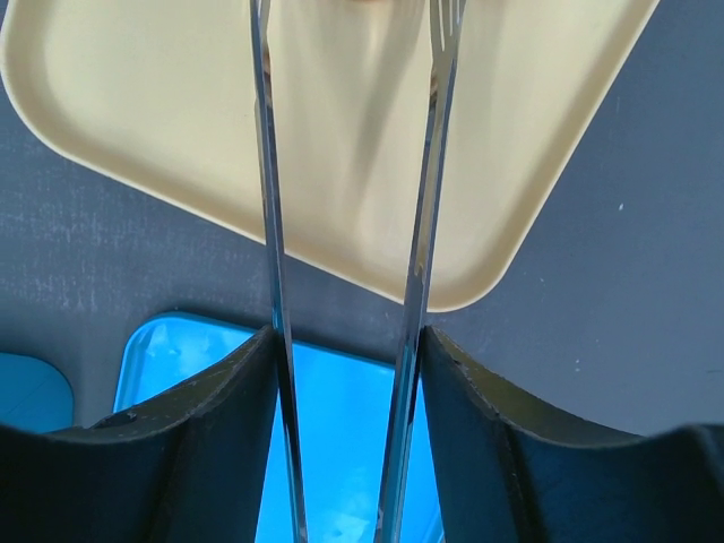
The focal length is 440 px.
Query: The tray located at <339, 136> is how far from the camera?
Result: The camera is 0.191 m from the tray located at <339, 136>.
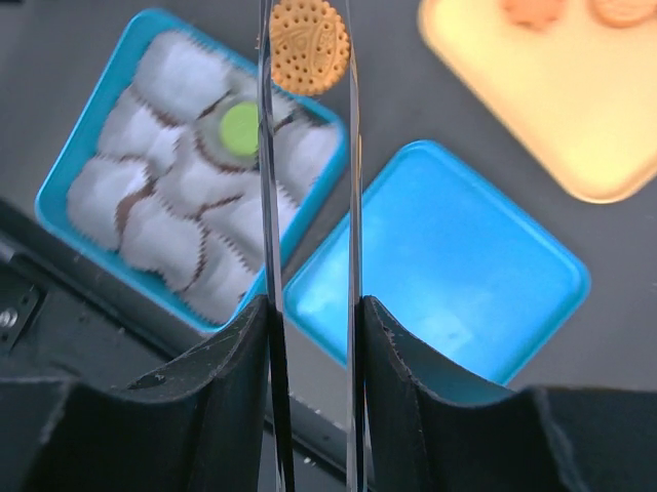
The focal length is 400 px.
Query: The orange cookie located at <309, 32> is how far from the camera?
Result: The camera is 0.146 m from the orange cookie located at <309, 32>.
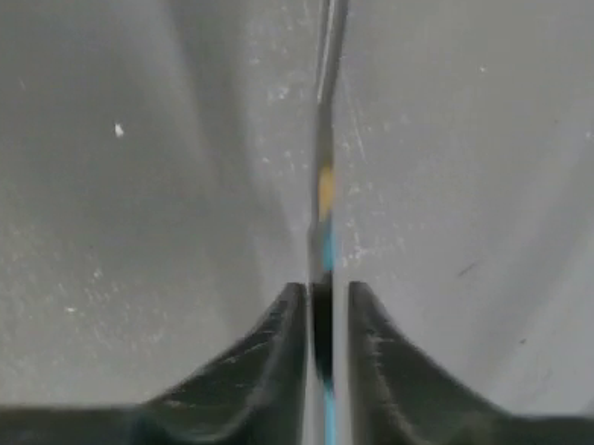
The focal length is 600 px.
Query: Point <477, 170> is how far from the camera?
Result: The camera is 0.188 m from point <477, 170>.
